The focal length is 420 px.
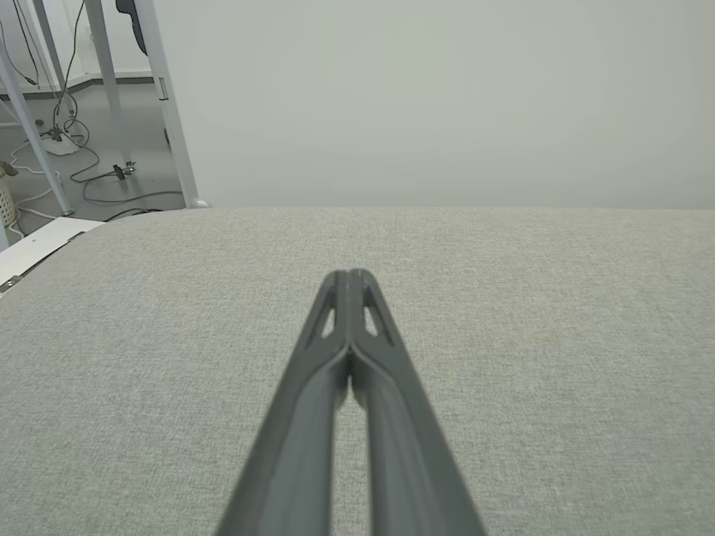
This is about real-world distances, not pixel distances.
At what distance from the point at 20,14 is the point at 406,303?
278.9 centimetres

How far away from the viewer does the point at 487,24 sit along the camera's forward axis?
54.8cm

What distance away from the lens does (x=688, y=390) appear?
0.251 m

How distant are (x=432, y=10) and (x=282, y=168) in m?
0.325

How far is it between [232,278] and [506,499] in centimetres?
25.0

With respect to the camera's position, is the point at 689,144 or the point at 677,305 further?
the point at 689,144

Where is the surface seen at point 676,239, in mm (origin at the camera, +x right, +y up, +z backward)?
(296, 26, -394)

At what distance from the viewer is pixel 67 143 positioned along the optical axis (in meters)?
1.714

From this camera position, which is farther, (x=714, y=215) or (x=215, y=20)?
(x=215, y=20)

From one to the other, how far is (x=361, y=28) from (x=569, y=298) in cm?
45.6

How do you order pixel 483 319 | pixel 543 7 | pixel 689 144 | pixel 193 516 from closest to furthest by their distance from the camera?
pixel 193 516
pixel 483 319
pixel 543 7
pixel 689 144

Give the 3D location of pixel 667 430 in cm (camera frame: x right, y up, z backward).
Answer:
(16.7, -8.8, -23.1)

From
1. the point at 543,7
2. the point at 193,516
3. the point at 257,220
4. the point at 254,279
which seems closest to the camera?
the point at 193,516

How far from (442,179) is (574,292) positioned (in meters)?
0.399

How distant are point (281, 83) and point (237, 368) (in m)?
0.489

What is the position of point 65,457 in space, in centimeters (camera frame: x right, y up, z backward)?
(-16.4, -10.7, -22.3)

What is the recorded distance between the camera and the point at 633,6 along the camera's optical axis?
521 mm

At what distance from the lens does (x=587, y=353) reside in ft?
0.897

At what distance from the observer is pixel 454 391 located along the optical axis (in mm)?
252

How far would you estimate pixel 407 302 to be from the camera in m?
0.317

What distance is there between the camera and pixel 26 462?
0.220m

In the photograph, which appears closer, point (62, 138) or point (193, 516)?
point (193, 516)

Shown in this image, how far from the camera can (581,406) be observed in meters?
0.244
